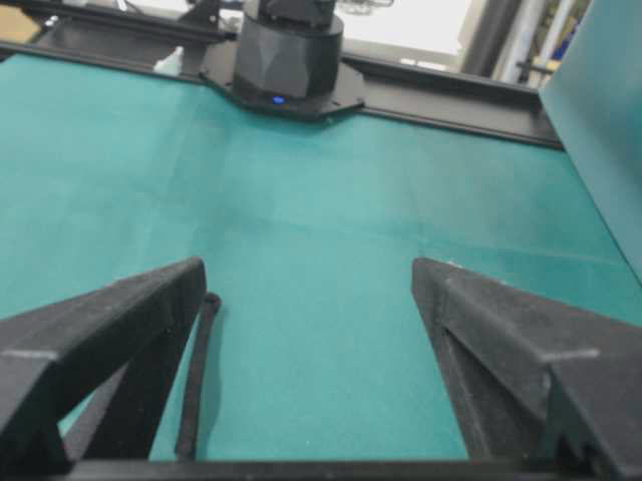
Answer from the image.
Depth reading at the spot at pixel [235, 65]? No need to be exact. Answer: ~31 inches
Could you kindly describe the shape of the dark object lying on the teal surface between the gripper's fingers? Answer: Long, thin and nearly straight
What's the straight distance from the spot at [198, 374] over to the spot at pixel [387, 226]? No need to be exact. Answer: ~10 inches
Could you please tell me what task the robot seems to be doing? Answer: The gripper seems to be reaching towards a thin dark strip on the teal surface, perhaps to pick it up.
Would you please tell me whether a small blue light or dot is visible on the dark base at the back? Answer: Yes, there is a small blue spot on the front of the dark base.
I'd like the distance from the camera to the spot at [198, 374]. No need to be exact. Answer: ~16 inches
